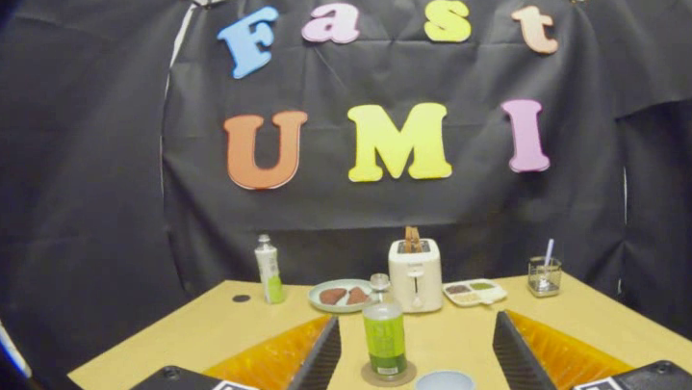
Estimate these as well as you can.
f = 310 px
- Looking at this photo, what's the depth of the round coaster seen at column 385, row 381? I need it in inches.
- ~16.2 in
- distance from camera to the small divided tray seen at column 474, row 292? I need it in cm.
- ~72.5 cm
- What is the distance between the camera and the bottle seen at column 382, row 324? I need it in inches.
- ~16.3 in
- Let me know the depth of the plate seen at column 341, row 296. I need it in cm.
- ~81.4 cm
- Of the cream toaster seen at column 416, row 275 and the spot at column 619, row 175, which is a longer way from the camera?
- the spot at column 619, row 175
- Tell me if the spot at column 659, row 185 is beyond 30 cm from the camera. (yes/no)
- yes
